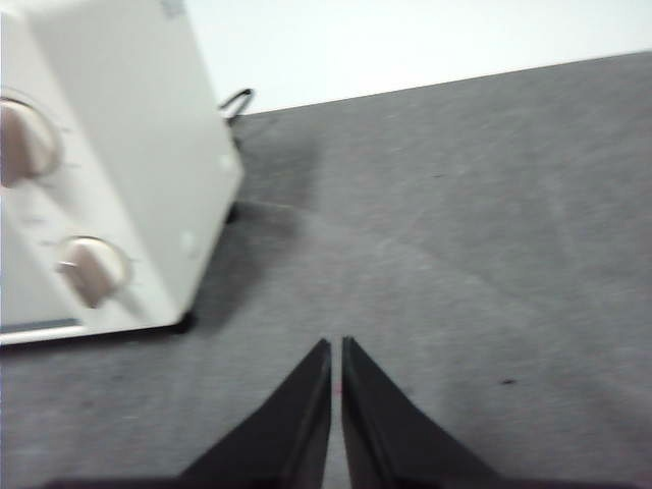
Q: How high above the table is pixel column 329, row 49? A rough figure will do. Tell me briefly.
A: Relative to the table, the height of pixel column 329, row 49 is 71 millimetres.
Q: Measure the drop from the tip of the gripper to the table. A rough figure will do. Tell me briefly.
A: The fingertips are 112 millimetres off the table.
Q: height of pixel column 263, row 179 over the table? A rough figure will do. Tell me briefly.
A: Relative to the table, the height of pixel column 263, row 179 is 0 millimetres.
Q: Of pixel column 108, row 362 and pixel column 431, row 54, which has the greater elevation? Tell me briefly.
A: Of pixel column 108, row 362 and pixel column 431, row 54, pixel column 431, row 54 is higher.
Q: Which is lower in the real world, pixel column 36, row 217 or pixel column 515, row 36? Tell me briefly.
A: Of pixel column 36, row 217 and pixel column 515, row 36, pixel column 515, row 36 is lower.
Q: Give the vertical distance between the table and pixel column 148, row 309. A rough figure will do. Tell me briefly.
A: Measured up from the table, pixel column 148, row 309 is at 40 millimetres.
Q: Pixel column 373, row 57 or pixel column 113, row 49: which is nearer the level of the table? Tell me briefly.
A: Of pixel column 373, row 57 and pixel column 113, row 49, pixel column 373, row 57 is lower.
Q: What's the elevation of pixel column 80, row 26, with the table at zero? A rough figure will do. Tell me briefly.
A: Measured up from the table, pixel column 80, row 26 is at 189 millimetres.
